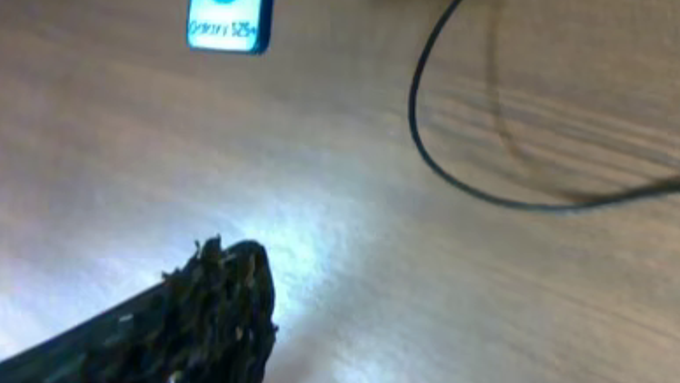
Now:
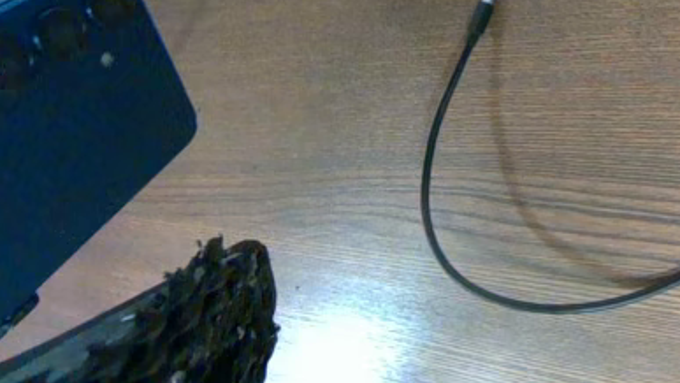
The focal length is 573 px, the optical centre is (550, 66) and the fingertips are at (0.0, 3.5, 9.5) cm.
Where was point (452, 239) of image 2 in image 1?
[427, 133]
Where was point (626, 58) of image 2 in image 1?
[620, 6]
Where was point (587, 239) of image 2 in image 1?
[549, 154]
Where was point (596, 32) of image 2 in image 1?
out of view
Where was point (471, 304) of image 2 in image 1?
[430, 194]
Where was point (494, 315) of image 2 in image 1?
[448, 206]
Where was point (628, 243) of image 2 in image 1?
[583, 163]
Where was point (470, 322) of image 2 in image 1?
[425, 209]
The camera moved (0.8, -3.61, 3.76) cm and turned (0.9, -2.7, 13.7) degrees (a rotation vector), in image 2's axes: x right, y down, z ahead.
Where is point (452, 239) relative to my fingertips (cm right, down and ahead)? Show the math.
Same point in image 1: (427, 133)
Lens distortion: small
Without the rotation = (427, 133) rotated by (-0.9, 2.7, -13.7) degrees = (475, 165)
Parallax in y = 165 - 239 = -74 px
Pixels from centre = 165 - 66 = 99 px
Depth = (focal length * move down - pixels from centre * move ahead) / parallax = (573 * (-3.61) - 99 * 3.76) / (-74) = (-2068.53 - 372.24) / (-74) = -2440.77 / (-74) = 33.0 cm
Right of the camera = (x - centre x) * depth / focal length = (452 - 550) * 33.0 / 573 = -5.6 cm
Down from the camera = (y - centre y) * depth / focal length = (239 - 66) * 33.0 / 573 = 10.0 cm
From the fingertips = (right, down, depth) - fingertips = (-5.6, 10.0, 33.0) - (0.0, 3.5, 9.5) = (-5.6, 6.5, 23.5) cm
Is that point where the fingertips would close? no
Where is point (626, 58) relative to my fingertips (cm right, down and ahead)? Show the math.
Same point in image 1: (620, 6)
Lens distortion: small
Without the rotation = (620, 6) rotated by (-0.9, 2.7, -13.7) degrees = (632, -3)
Parallax in y = -3 - 58 = -61 px
Pixels from centre = -3 - 66 = -69 px
Depth = (focal length * move down - pixels from centre * move ahead) / parallax = (573 * (-3.61) - (-69) * 3.76) / (-61) = (-2068.53 - (-259.44)) / (-61) = -1809.09 / (-61) = 29.7 cm
Right of the camera = (x - centre x) * depth / focal length = (626 - 550) * 29.7 / 573 = 3.9 cm
Down from the camera = (y - centre y) * depth / focal length = (58 - 66) * 29.7 / 573 = -0.4 cm
From the fingertips = (right, down, depth) - fingertips = (3.9, -0.4, 29.7) - (0.0, 3.5, 9.5) = (3.9, -3.9, 20.2) cm
Is that point where the fingertips would close? no
